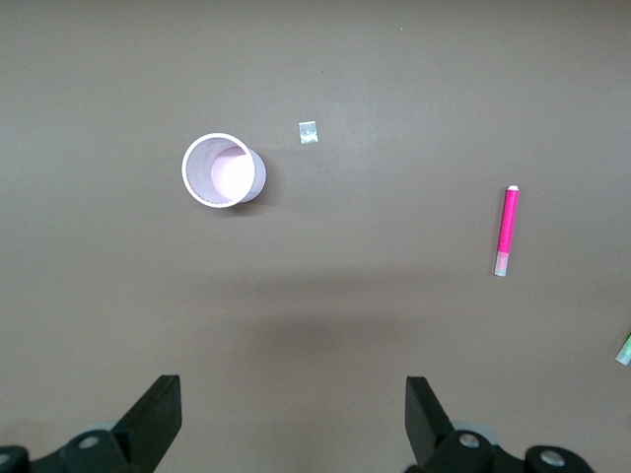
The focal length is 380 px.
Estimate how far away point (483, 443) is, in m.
0.102
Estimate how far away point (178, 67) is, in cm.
53.1
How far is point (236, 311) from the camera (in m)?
0.583
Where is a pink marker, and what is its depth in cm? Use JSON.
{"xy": [511, 199], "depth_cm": 53.7}
